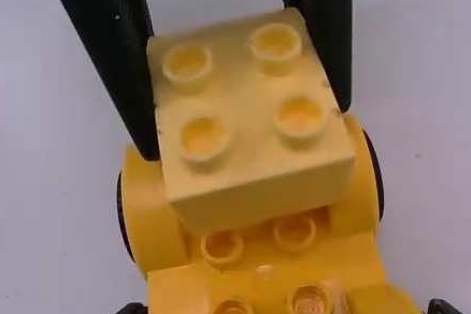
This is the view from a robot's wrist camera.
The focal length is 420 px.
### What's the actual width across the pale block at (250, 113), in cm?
I'd estimate 3.2 cm.

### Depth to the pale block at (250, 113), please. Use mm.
Maybe 75 mm.

